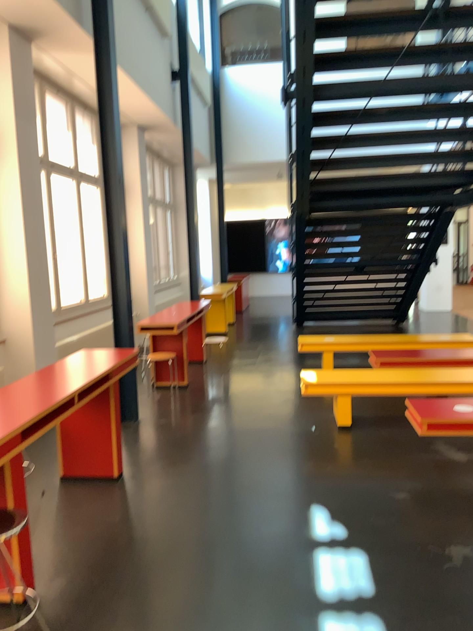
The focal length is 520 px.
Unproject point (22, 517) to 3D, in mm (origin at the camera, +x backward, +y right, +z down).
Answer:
(-2625, -1067, 1046)

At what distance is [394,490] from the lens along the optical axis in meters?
3.56

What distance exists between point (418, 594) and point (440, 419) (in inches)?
68.8

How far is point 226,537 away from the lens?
305 cm

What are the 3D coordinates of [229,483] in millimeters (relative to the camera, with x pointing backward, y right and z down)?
(-3760, -46, 1250)

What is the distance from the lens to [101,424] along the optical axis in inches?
154

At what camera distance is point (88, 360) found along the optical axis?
3.61 m

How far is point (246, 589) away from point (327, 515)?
0.86m

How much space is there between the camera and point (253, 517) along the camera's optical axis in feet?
10.7

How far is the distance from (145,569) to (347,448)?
6.78 feet

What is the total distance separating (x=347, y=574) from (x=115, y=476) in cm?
192

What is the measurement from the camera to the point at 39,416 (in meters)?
2.68

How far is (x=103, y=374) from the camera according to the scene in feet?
11.5

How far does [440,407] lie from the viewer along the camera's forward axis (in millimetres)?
4090

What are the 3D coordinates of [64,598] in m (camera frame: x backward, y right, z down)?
(-2.57, -0.84, 1.42)

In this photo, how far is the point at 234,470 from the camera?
3.96 m
